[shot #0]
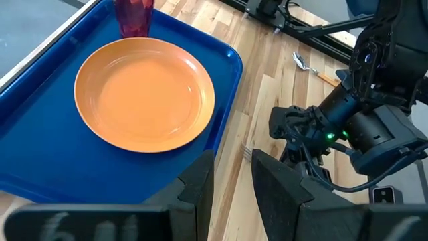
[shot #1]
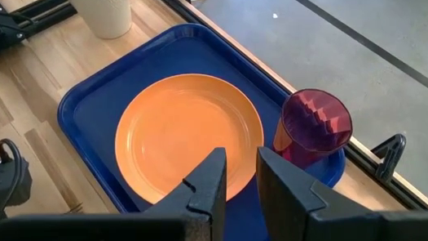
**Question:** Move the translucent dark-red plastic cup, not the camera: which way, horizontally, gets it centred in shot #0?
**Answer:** right

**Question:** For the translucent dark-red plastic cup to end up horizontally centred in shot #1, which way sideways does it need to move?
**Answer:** left

